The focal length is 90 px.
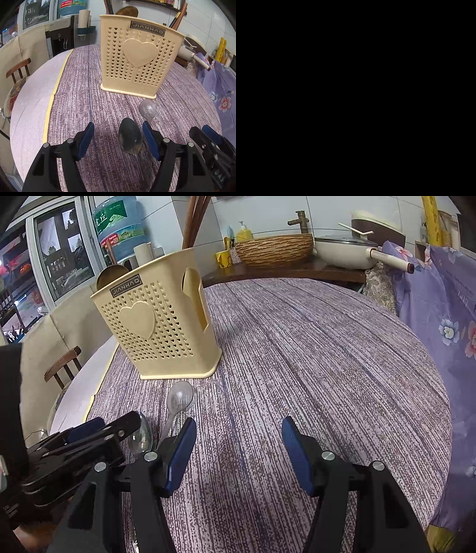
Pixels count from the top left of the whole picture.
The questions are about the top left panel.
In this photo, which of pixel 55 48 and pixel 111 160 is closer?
pixel 111 160

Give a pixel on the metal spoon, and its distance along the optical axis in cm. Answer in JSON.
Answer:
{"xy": [130, 139], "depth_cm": 11.5}

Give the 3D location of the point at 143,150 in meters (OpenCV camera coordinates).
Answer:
(0.038, 0.079, 0.120)

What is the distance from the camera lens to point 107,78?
178 mm

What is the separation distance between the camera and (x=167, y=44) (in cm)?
10.6

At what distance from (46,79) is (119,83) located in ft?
0.732

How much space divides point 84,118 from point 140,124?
0.100m

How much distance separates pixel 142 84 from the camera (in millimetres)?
175

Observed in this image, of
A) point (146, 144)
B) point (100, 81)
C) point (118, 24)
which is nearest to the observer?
point (118, 24)

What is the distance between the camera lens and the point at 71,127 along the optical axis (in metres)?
0.130

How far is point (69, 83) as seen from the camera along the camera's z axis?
0.203 metres

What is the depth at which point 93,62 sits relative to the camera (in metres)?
0.291

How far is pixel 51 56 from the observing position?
68.3 centimetres

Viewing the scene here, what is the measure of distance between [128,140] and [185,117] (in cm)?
15.9

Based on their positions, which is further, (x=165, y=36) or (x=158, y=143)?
(x=165, y=36)

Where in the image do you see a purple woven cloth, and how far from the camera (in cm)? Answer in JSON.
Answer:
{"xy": [91, 106], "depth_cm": 16.7}

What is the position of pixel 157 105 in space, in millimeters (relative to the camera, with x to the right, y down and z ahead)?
(87, 13, 188)

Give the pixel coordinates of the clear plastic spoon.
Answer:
(147, 111)

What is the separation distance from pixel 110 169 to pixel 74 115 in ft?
0.359

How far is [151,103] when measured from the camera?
166mm
